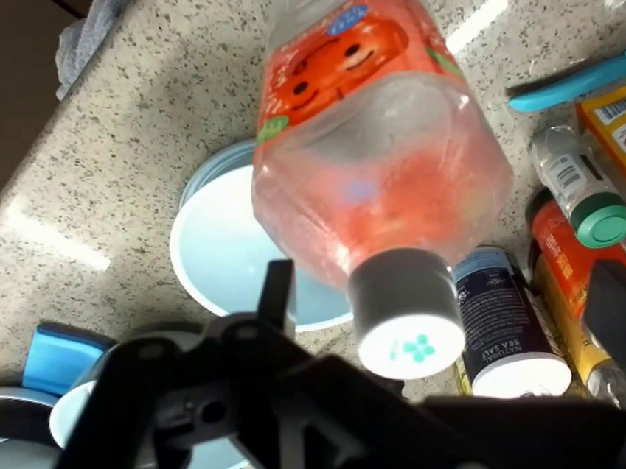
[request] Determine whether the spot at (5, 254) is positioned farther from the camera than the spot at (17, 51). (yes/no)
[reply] no
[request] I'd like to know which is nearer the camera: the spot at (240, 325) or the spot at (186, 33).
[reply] the spot at (240, 325)
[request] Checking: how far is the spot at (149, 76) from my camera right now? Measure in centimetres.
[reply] roughly 41.7 cm
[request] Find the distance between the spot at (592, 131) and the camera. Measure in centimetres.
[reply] roughly 42.4 cm
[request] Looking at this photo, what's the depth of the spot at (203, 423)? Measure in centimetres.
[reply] roughly 11.7 cm
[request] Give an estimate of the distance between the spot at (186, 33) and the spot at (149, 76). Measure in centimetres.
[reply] roughly 4.7 cm
